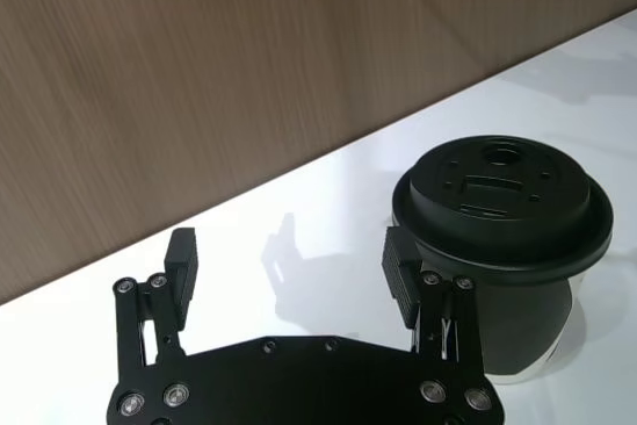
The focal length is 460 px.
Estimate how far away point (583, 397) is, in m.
0.202
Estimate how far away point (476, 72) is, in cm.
50.6
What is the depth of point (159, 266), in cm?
36.7
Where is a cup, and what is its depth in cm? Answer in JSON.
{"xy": [500, 210], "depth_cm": 16.8}
